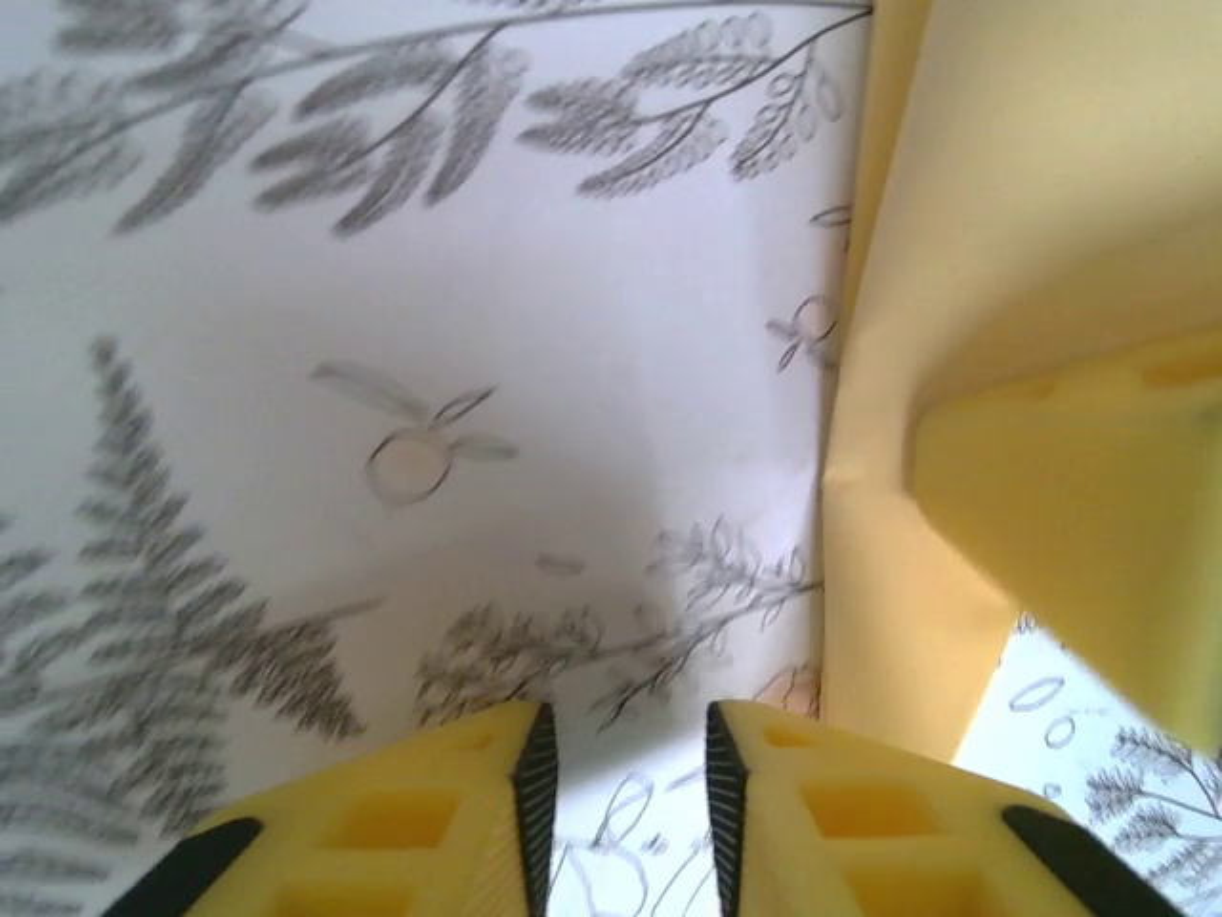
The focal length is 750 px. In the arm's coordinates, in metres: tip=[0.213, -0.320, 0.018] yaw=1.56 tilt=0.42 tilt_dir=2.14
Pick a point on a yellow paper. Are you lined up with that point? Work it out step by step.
Yellow paper: pixel (1045, 234)
Where the gripper would land: (620, 714)
Gap right in the picture ≈ 0.045 m
Gap up in the picture ≈ 0.059 m
Picture right, in the arm's axes = (cos(yaw), sin(yaw)) = (cos(1.56), sin(1.56)) = (0.011, 1.000)
Picture up, in the arm's axes = (-sin(yaw), cos(yaw)) = (-1.000, 0.011)
Move = gap right · picture right + gap up · picture up = 0.045 · (0.011, 1.000) + 0.059 · (-1.000, 0.011) = (-0.059, 0.046) m
Target = tip + move = (0.213, -0.320) + (-0.059, 0.046) = (0.154, -0.274) m
Length of the move = √((-0.059)² + 0.046²) = 0.075 m
Lined up (within 0.02 m)? 0.075 ≥ 0.02, so no
